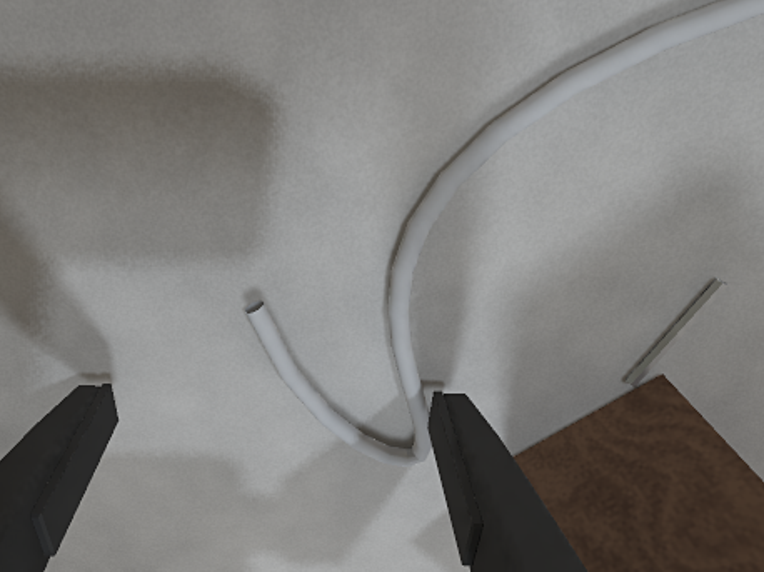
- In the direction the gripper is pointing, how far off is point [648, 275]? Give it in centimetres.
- 0.9 centimetres.
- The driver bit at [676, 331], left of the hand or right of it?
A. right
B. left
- A
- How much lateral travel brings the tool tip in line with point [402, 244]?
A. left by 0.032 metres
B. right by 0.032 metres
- B
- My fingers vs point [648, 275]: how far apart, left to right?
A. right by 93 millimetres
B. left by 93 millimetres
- A
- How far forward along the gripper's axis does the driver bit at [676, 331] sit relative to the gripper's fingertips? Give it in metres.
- 0.007 metres.
